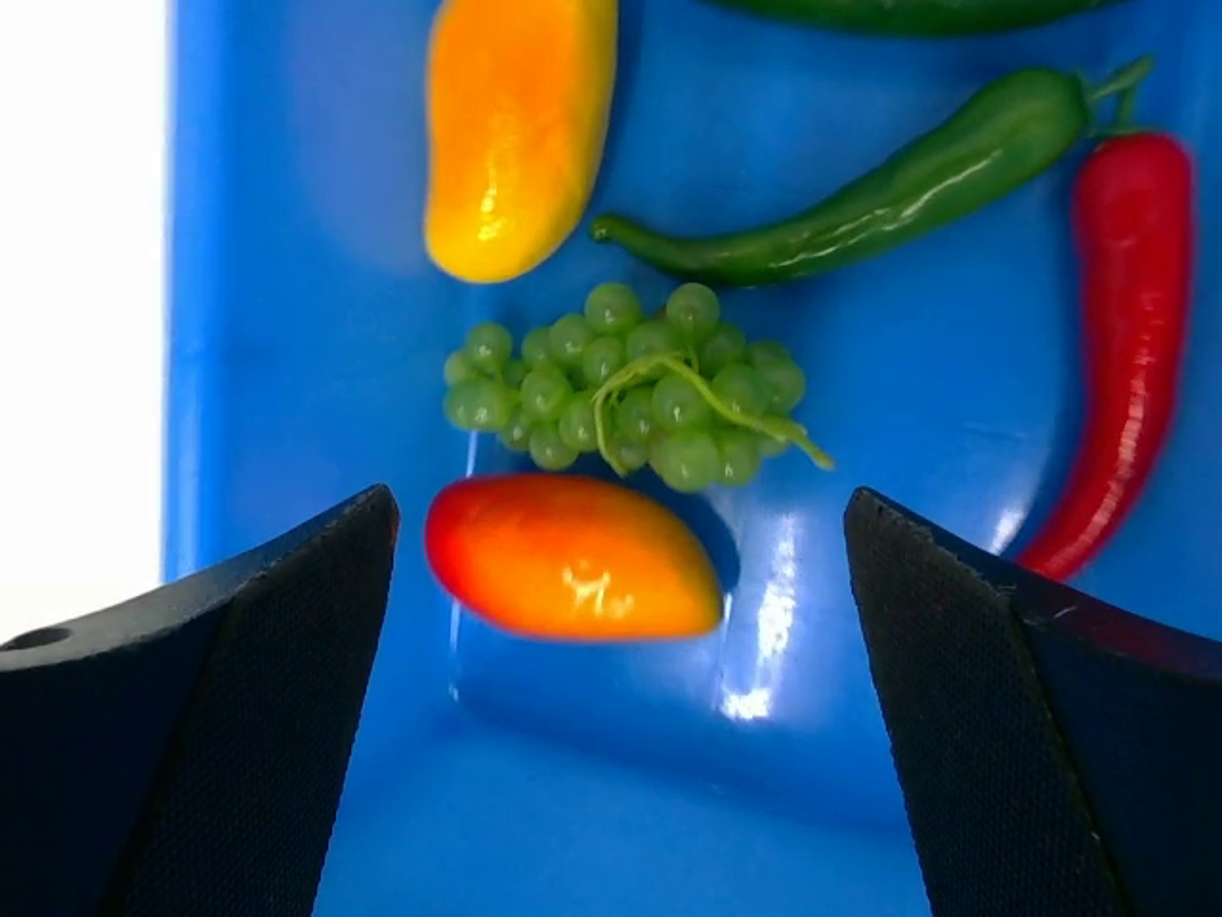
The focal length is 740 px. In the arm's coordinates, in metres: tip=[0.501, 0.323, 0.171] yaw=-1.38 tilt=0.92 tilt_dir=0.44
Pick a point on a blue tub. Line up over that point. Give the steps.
Blue tub: at (711, 774)
Where the gripper would land: (705, 494)
Gap right in the picture ≈ -0.013 m
Gap up in the picture ≈ -0.120 m
Picture right, in the arm's axes = (cos(yaw), sin(yaw)) = (cos(-1.38), sin(-1.38)) = (0.190, -0.982)
Picture up, in the arm's axes = (-sin(yaw), cos(yaw)) = (0.982, 0.190)
Move = gap right × picture right + gap up × picture up = -0.013 × (0.190, -0.982) + (-0.120) × (0.982, 0.190) = (-0.120, -0.010) m
Target = tip + move = (0.501, 0.323) + (-0.120, -0.010) = (0.381, 0.313) m
Distance to move = √((-0.120)² + (-0.010)²) = 0.120 m
Already lined up (within 0.02 m)? 0.120 ≥ 0.02, so no
